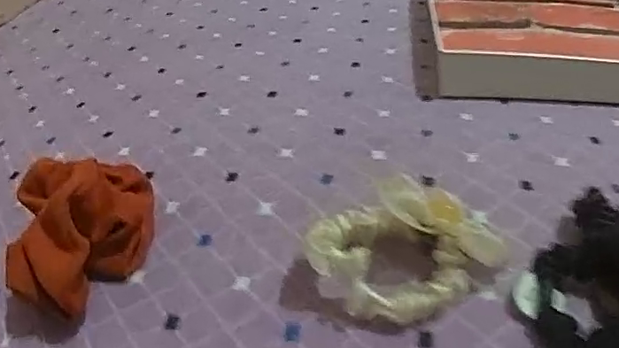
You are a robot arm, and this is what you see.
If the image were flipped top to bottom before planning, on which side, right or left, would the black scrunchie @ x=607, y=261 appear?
right

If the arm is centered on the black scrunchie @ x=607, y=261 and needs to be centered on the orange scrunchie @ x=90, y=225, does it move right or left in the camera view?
left

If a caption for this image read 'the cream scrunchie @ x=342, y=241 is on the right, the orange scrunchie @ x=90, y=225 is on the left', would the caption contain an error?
no

